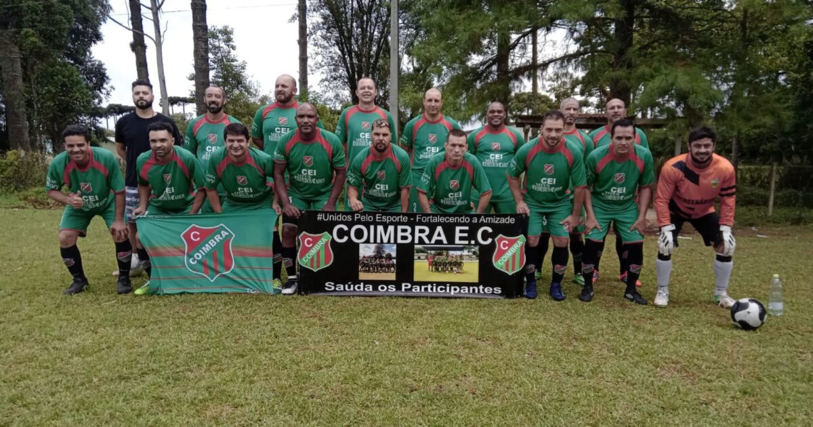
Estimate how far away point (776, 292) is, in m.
4.602
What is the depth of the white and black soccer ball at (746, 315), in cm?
409.8
